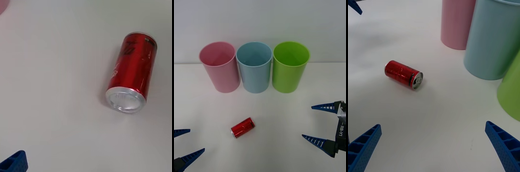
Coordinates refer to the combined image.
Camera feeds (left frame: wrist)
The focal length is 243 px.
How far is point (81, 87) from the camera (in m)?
0.331
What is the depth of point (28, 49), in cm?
34.7
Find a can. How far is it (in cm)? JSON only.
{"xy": [131, 72], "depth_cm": 29.8}
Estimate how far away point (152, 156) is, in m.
0.298
